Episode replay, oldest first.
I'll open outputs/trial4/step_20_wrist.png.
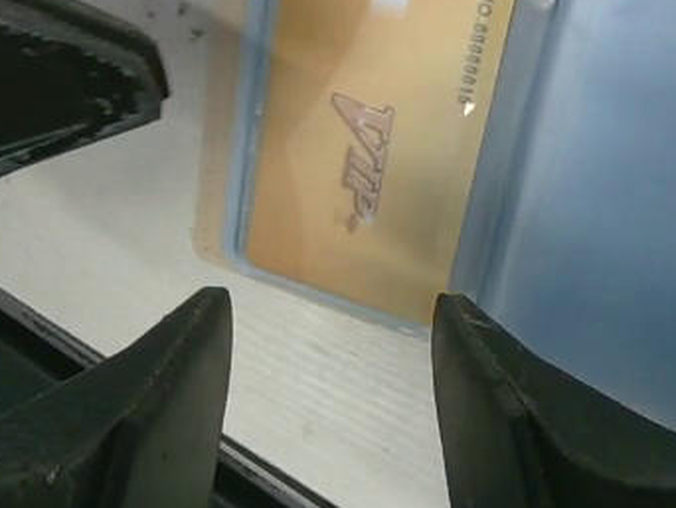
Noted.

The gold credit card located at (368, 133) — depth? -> 18.6 cm
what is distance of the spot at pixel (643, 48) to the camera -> 15.0 cm
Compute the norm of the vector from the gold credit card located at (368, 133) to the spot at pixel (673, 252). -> 7.3 cm
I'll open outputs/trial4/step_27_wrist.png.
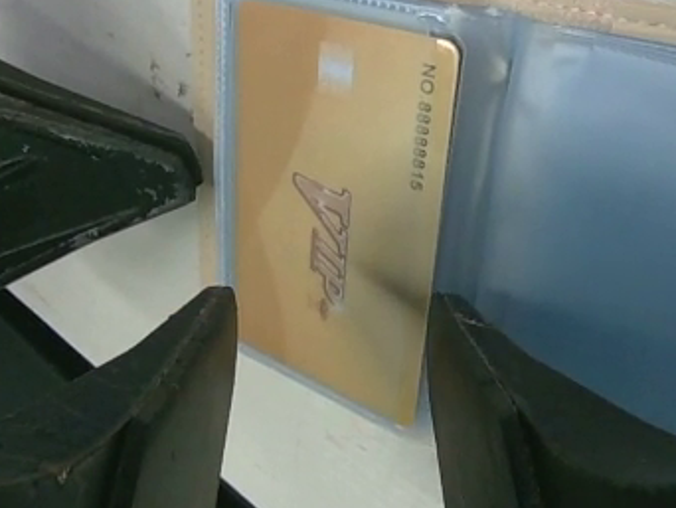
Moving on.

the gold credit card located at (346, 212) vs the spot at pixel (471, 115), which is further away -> The gold credit card located at (346, 212)
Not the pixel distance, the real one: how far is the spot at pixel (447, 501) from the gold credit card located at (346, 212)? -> 6.3 cm
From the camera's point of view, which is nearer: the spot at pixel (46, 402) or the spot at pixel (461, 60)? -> The spot at pixel (46, 402)
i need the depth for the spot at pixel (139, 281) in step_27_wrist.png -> 24.5 cm
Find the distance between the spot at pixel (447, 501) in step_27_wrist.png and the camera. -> 12.5 cm
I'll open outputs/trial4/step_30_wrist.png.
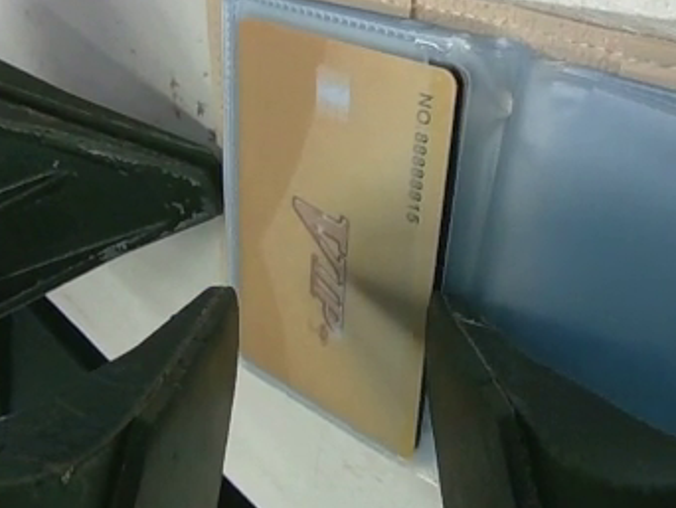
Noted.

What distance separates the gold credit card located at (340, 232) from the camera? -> 15.8 cm
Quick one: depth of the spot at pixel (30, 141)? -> 17.7 cm
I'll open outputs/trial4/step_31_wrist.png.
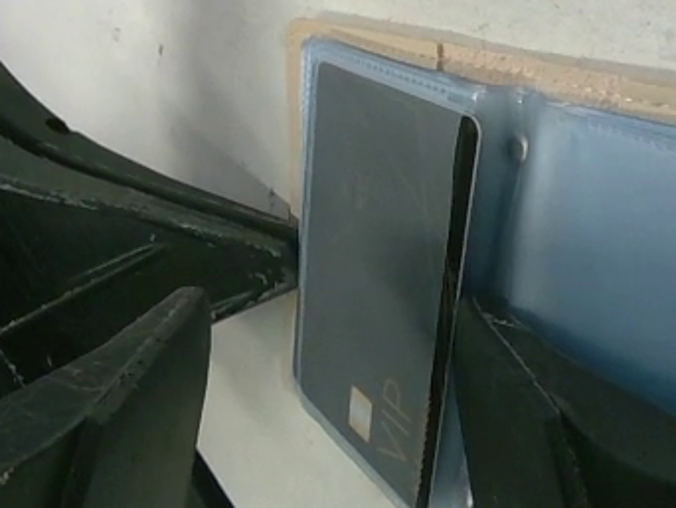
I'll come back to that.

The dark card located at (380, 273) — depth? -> 16.3 cm
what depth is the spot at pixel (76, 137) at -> 21.7 cm
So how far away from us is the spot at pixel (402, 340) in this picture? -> 16.0 cm
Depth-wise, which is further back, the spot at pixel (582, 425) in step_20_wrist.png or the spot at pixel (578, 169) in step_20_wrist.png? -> The spot at pixel (578, 169) in step_20_wrist.png
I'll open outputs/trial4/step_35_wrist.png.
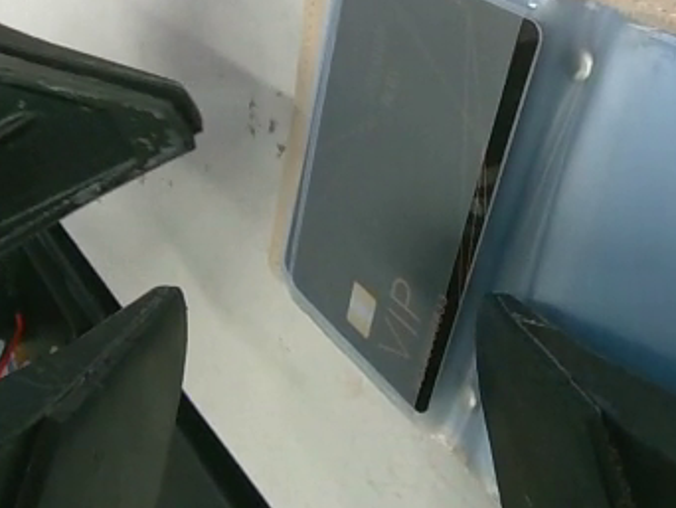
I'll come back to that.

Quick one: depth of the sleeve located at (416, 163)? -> 15.4 cm
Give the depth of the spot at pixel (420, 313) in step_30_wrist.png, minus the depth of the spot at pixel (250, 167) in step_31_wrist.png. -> -8.3 cm
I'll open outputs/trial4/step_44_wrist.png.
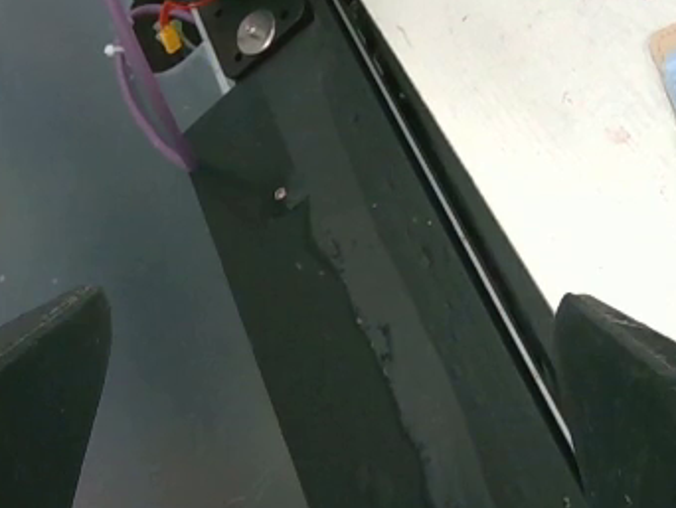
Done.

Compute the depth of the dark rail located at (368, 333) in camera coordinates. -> 39.8 cm
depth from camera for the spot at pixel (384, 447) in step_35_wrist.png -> 19.9 cm
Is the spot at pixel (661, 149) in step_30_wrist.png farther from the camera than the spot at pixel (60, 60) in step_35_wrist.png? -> No
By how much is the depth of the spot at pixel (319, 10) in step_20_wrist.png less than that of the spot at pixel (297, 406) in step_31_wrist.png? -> 4.7 cm
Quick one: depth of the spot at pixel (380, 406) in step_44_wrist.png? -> 38.7 cm
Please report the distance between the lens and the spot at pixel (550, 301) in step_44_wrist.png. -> 34.7 cm
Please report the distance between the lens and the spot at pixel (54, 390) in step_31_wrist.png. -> 9.4 cm
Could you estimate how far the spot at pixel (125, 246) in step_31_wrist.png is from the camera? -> 20.1 cm
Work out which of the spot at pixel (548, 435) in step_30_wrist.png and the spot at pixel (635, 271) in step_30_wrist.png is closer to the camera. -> The spot at pixel (548, 435) in step_30_wrist.png
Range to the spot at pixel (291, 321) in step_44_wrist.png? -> 42.8 cm
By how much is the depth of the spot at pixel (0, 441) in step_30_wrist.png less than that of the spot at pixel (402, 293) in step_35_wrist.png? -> 9.0 cm
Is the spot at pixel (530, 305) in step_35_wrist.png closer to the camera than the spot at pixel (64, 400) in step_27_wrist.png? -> No
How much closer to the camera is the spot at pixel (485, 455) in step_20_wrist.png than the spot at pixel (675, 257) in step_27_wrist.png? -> 2.6 cm
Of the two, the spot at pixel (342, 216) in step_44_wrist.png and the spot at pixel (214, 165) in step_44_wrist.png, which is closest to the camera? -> The spot at pixel (342, 216) in step_44_wrist.png
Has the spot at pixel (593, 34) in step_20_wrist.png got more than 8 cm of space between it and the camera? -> Yes
